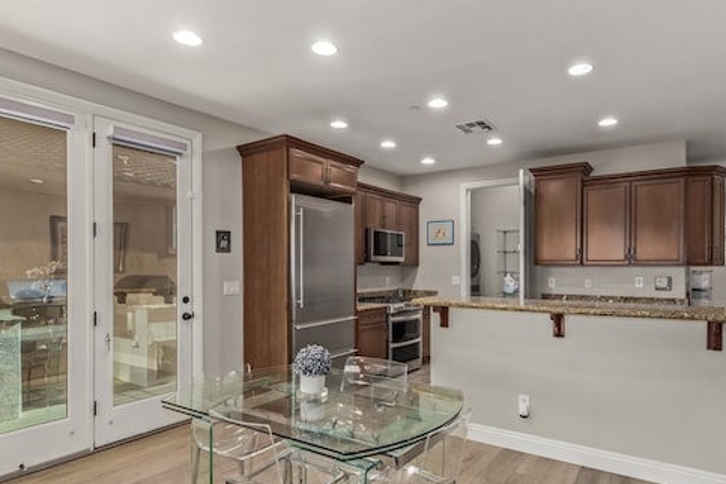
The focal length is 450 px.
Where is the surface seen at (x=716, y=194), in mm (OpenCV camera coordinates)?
(3601, -482, 4330)

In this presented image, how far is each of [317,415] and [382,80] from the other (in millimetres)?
2375

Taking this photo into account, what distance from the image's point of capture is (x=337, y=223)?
4.56m

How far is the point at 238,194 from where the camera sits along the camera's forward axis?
14.4 ft

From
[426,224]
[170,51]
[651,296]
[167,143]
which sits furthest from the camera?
[426,224]

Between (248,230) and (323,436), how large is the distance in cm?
291

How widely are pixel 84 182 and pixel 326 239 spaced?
1.94 m

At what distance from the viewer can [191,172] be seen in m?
4.04

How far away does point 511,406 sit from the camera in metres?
3.21

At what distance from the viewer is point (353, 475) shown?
6.47 feet

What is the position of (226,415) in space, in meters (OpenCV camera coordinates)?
(-0.58, 0.75, 1.97)

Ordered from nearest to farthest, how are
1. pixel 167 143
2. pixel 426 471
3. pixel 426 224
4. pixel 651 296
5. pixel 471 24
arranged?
pixel 426 471 → pixel 471 24 → pixel 167 143 → pixel 651 296 → pixel 426 224

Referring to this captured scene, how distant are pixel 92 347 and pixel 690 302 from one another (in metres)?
5.86

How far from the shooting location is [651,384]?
2663 millimetres

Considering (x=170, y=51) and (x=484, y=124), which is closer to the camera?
(x=170, y=51)

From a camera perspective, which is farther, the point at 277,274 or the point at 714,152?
the point at 714,152

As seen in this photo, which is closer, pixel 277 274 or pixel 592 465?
pixel 592 465

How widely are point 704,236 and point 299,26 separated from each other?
14.2 ft

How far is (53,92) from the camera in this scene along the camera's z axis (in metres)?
3.24

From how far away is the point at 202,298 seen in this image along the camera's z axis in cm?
403

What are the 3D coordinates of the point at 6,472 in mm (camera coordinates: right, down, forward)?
(-2200, 1443, 2946)

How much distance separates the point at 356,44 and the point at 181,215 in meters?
2.11

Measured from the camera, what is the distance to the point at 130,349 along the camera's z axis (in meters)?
3.58
